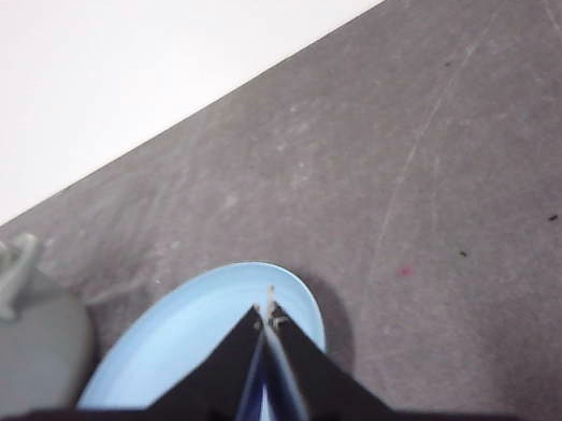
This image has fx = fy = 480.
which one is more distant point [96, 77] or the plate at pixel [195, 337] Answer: point [96, 77]
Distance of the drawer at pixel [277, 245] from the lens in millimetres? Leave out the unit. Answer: Not in view.
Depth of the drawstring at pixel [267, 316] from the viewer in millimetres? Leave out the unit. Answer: Not in the image.
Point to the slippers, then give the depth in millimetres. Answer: No slippers in this image.
